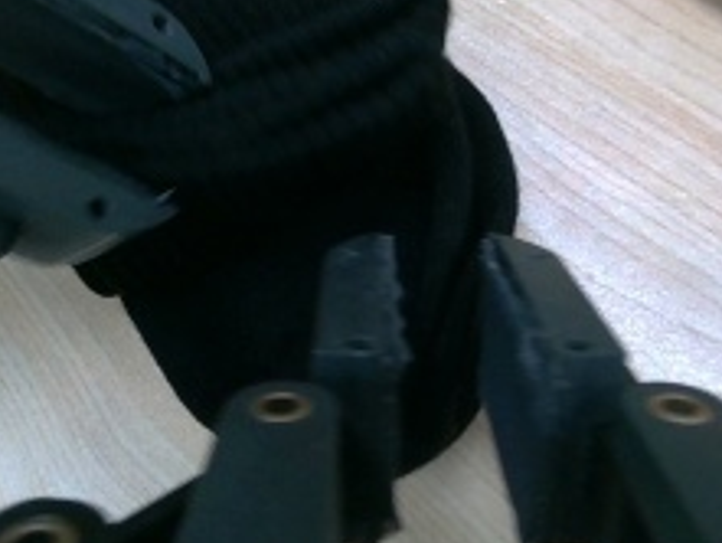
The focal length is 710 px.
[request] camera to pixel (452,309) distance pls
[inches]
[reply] It's roughly 4.0 in from the lens.
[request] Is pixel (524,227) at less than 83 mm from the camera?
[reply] no
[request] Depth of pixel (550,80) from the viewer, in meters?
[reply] It's about 0.145 m away.
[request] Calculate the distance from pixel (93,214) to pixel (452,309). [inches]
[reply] ~2.1 in
